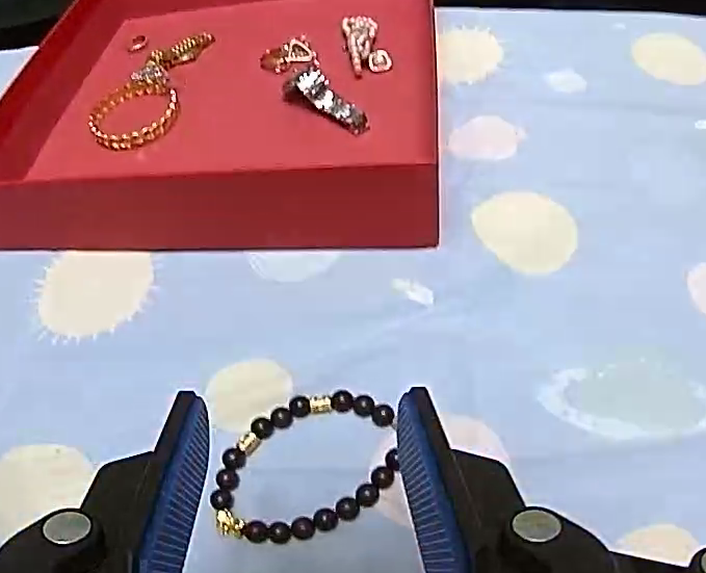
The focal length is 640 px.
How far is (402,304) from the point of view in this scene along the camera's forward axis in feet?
0.838

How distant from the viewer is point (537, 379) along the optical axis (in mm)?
227

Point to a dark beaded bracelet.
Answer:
(306,466)

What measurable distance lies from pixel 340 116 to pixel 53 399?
0.197 m

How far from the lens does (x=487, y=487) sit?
0.093 m

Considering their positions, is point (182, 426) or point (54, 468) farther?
point (54, 468)

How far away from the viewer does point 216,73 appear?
376mm

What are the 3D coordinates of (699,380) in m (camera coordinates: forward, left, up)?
(0.216, -0.132, -0.037)

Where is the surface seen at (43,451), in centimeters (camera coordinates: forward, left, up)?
(23.1, 12.3, -6.9)

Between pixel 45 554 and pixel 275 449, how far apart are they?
158mm

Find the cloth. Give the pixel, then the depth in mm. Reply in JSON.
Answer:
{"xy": [664, 230], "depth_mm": 260}

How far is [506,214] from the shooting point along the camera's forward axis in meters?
0.276

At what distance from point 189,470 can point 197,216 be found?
183mm

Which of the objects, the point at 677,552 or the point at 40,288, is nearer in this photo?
the point at 677,552

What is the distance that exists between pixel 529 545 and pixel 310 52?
344 millimetres

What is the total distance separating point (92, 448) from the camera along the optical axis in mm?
230

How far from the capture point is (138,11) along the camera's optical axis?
43.3cm

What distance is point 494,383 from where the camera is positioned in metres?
0.229

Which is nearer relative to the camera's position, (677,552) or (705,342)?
(677,552)
